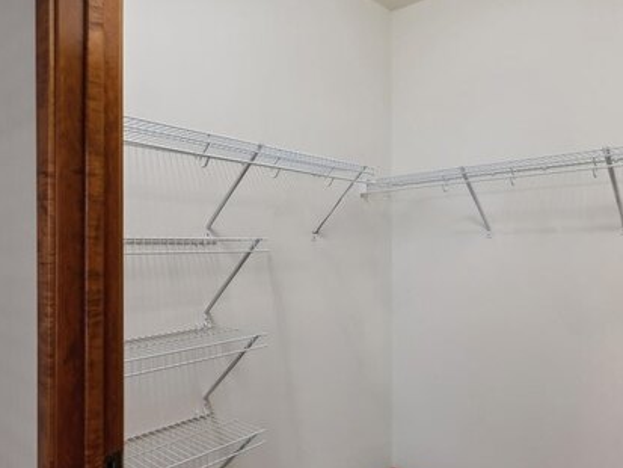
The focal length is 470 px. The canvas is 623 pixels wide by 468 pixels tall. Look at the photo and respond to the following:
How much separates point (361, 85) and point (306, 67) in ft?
1.35

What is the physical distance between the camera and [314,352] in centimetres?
224

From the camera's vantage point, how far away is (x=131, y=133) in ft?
5.10

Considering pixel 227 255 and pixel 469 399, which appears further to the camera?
pixel 469 399

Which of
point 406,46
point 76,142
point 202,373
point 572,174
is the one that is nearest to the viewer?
point 76,142

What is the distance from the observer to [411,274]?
2636mm

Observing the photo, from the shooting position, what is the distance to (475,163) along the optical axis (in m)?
2.42

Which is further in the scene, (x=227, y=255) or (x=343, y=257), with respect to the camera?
(x=343, y=257)

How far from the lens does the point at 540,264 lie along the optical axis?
2.22 m

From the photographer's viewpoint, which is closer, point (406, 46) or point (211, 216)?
point (211, 216)

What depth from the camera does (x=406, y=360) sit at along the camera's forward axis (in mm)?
2642

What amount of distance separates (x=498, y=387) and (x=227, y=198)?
1.61m

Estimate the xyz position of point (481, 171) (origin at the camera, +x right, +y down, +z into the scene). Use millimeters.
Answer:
(768, -282, 2165)

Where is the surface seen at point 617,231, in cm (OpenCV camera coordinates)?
(128, -1, 203)

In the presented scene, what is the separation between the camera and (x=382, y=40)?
268cm

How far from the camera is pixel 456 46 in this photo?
2.50 meters

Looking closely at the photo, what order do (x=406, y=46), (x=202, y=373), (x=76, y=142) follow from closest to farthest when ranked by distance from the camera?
(x=76, y=142) → (x=202, y=373) → (x=406, y=46)

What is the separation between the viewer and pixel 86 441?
2.70ft

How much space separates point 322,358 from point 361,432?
20.6 inches

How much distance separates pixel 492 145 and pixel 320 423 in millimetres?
1592

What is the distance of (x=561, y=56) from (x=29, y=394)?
239cm

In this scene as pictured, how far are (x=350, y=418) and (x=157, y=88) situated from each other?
71.1 inches

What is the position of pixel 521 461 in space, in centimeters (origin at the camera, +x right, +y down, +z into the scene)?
(98, 106, 224)
